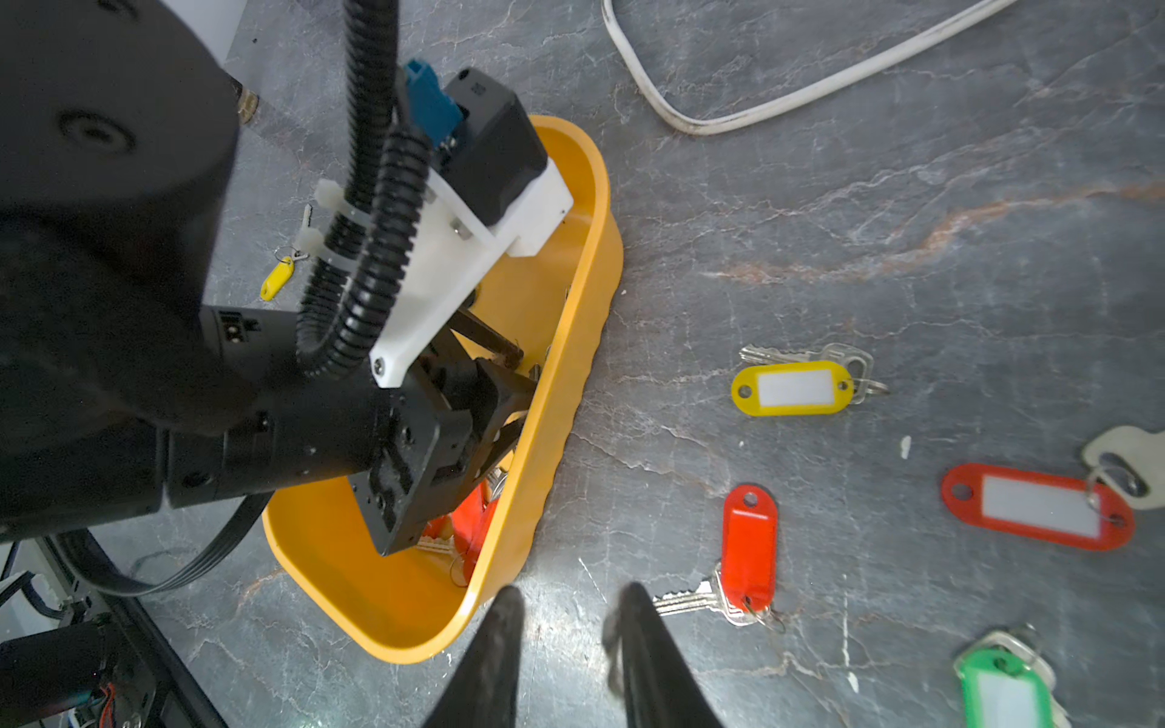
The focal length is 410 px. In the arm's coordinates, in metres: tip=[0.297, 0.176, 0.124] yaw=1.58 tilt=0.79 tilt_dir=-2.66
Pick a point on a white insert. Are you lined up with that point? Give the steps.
White insert: at (786, 387)
Spot straight below the gripper: (675, 526)
Gap right in the image ≈ 0.054 m
Gap up in the image ≈ 0.060 m
Image right, in the arm's axes = (cos(yaw), sin(yaw)) = (cos(1.58), sin(1.58)) = (-0.009, 1.000)
Image up, in the arm's axes = (-sin(yaw), cos(yaw)) = (-1.000, -0.009)
Move = gap right × image right + gap up × image up = 0.054 × (-0.009, 1.000) + 0.060 × (-1.000, -0.009) = (-0.060, 0.053) m
New position = tip + move = (0.297, 0.176) + (-0.060, 0.053) = (0.237, 0.229) m
Length of the move = √((-0.060)² + 0.053²) = 0.080 m
Lined up (within 0.02 m)? 0.080 ≥ 0.02, so no
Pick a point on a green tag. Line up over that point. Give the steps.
Green tag: at (1005, 691)
Spot straight below the gripper: (675, 526)
Gap right in the image ≈ 0.111 m
Gap up in the image ≈ -0.042 m
Image right, in the arm's axes = (cos(yaw), sin(yaw)) = (cos(1.58), sin(1.58)) = (-0.009, 1.000)
Image up, in the arm's axes = (-sin(yaw), cos(yaw)) = (-1.000, -0.009)
Move = gap right × image right + gap up × image up = 0.111 × (-0.009, 1.000) + (-0.042) × (-1.000, -0.009) = (0.041, 0.111) m
New position = tip + move = (0.297, 0.176) + (0.041, 0.111) = (0.338, 0.287) m
Length of the move = √(0.041² + 0.111²) = 0.118 m
Lined up before the move (within 0.02 m)? 0.118 ≥ 0.02, so no
